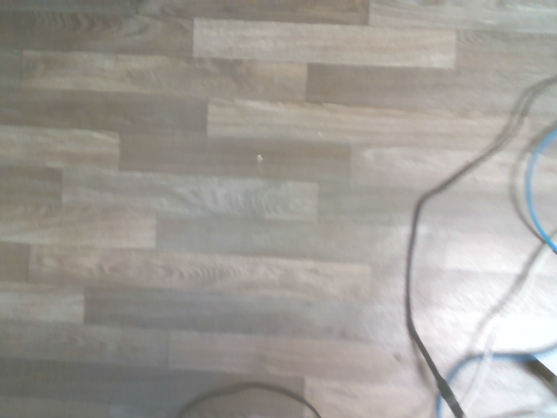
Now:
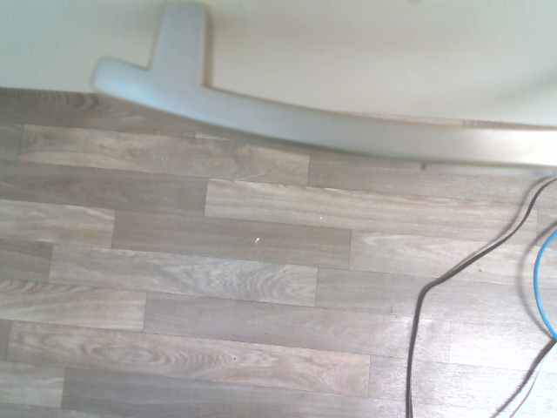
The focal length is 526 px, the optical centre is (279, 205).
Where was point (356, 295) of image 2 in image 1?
[357, 208]
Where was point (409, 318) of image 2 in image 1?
[407, 228]
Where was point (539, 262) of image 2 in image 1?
[531, 169]
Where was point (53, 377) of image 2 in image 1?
[74, 295]
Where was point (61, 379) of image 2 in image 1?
[81, 297]
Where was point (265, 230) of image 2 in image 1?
[267, 148]
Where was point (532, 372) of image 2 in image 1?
[523, 274]
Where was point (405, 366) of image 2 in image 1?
[404, 273]
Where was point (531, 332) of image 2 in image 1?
[524, 236]
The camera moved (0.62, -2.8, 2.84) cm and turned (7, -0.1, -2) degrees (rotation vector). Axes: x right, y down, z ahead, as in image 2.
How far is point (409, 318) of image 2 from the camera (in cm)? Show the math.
Match in image 1: (407, 228)
Lens distortion: small
Without the rotation = (407, 228) rotated by (-7, 0.1, 2) degrees = (408, 298)
Parallax in y = 298 - 318 = -20 px
Pixels from centre = 298 - 205 = 93 px
Depth = (focal length * move down - pixels from centre * move ahead) / parallax = (526 * (-2.8) - 93 * 2.84) / (-20) = (-1472.8 - 264.12) / (-20) = -1736.92 / (-20) = 86.8 cm
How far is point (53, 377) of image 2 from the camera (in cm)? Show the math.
Match in image 1: (74, 295)
Lens distortion: small
Without the rotation = (74, 295) rotated by (-7, 0.1, 2) degrees = (65, 355)
Parallax in y = 355 - 377 = -22 px
Pixels from centre = 355 - 205 = 150 px
Depth = (focal length * move down - pixels from centre * move ahead) / parallax = (526 * (-2.8) - 150 * 2.84) / (-22) = (-1472.8 - 426) / (-22) = -1898.8 / (-22) = 86.3 cm
